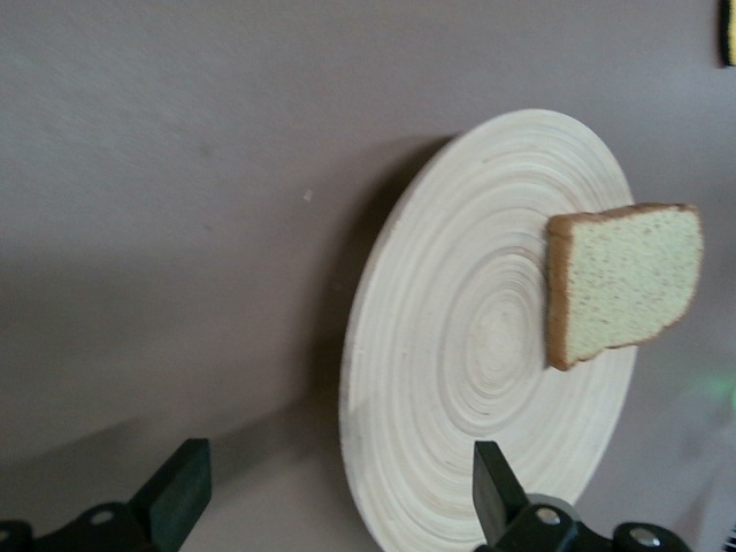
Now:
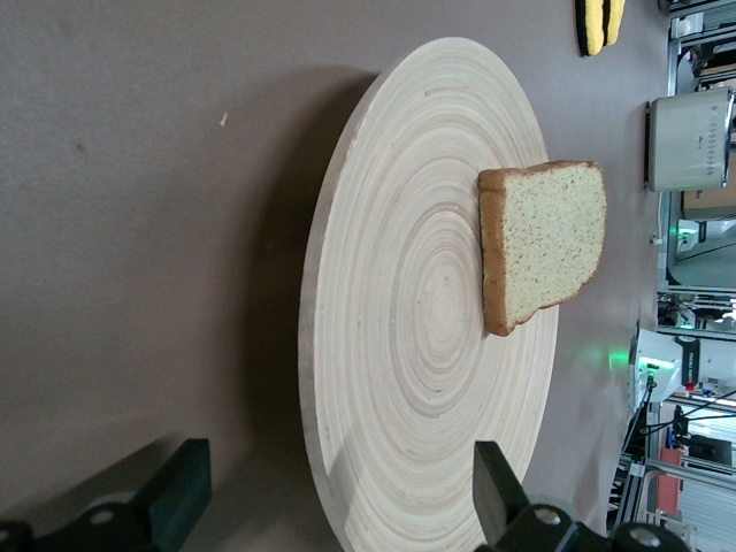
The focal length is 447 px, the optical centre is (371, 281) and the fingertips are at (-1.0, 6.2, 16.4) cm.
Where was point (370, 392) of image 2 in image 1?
[411, 411]
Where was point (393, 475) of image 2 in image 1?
[428, 480]
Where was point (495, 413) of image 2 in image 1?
[548, 441]
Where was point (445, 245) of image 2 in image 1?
[506, 284]
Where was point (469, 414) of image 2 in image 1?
[519, 438]
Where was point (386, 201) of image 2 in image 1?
[441, 251]
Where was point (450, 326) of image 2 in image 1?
[505, 356]
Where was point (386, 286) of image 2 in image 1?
[436, 323]
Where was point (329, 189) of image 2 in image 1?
[381, 245]
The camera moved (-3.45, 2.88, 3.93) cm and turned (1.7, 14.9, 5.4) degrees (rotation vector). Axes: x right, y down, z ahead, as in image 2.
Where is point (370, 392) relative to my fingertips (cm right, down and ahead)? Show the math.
Match in image 1: (411, 411)
Lens distortion: small
Corrected for the turn = (411, 411) rotated by (-1.7, -14.9, -5.4) degrees = (307, 428)
Disparity in x = 307 - 370 = -63 px
Pixels from centre = 307 - 371 = -64 px
Depth = (focal length × move right - pixels from centre × move ahead) / disparity = (447 × (-3.45) - (-64) × 3.93) / (-63) = (-1542.15 - (-251.52)) / (-63) = -1290.63 / (-63) = 20.5 cm
Right of the camera = (x - centre x) × depth / focal length = (370 - 371) × 20.5 / 447 = 0.0 cm
Down from the camera = (y - centre y) × depth / focal length = (392 - 281) × 20.5 / 447 = 5.1 cm
Offset = (right, down, depth) - fingertips = (0.0, 5.1, 20.5) - (-1.0, 6.2, 16.4) = (1.0, -1.1, 4.1) cm
Between the fingers? no
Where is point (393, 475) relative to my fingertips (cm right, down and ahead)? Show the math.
Match in image 1: (428, 480)
Lens distortion: small
Corrected for the turn = (428, 480) rotated by (-1.7, -14.9, -5.4) degrees = (331, 494)
Disparity in x = 331 - 393 = -62 px
Pixels from centre = 331 - 371 = -40 px
Depth = (focal length × move right - pixels from centre × move ahead) / disparity = (447 × (-3.45) - (-40) × 3.93) / (-62) = (-1542.15 - (-157.2)) / (-62) = -1384.95 / (-62) = 22.3 cm
Right of the camera = (x - centre x) × depth / focal length = (393 - 371) × 22.3 / 447 = 1.1 cm
Down from the camera = (y - centre y) × depth / focal length = (475 - 281) × 22.3 / 447 = 9.7 cm
Offset = (right, down, depth) - fingertips = (1.1, 9.7, 22.3) - (-1.0, 6.2, 16.4) = (2.1, 3.5, 5.9) cm
Between the fingers? no
